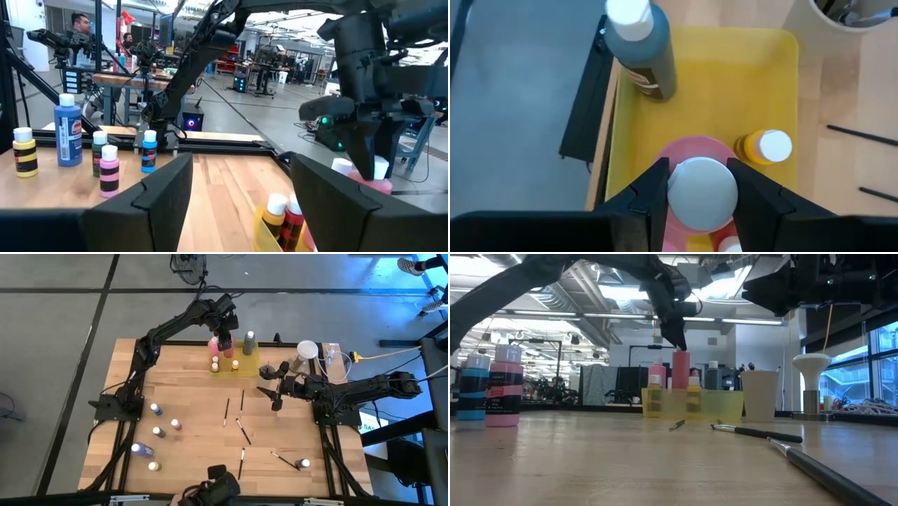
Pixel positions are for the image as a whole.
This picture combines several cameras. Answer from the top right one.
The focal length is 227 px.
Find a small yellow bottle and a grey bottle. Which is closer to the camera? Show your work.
Small yellow bottle: at (766, 147), depth ≈ 18.7 cm
Grey bottle: at (640, 45), depth ≈ 16.2 cm
Depths: 16.2 < 18.7
Closer: grey bottle
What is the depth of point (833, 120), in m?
0.286
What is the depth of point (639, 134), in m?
0.293
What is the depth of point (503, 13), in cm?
127.9
